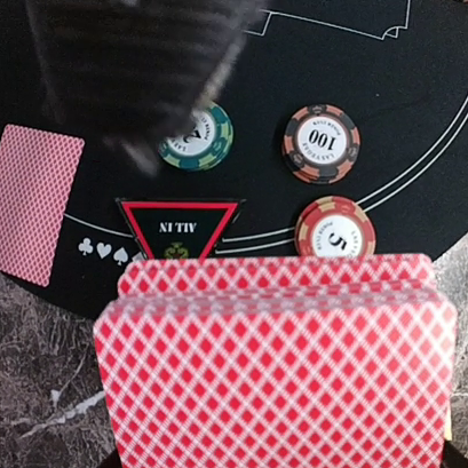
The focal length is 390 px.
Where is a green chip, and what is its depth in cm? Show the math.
Pixel: (196, 135)
Edges: (175, 167), (229, 118)
Size in the image = √((229 − 175)² + (167 − 118)²) = 73 px
Physical size ≈ 3.7 cm
Distance = focal length × physical size / size in the image = 390 × 3.7 / 73 = 19.8 cm
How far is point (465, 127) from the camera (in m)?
0.213
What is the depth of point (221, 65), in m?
0.208
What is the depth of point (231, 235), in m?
0.205
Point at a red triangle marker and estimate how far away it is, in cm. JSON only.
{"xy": [180, 232], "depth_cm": 19.4}
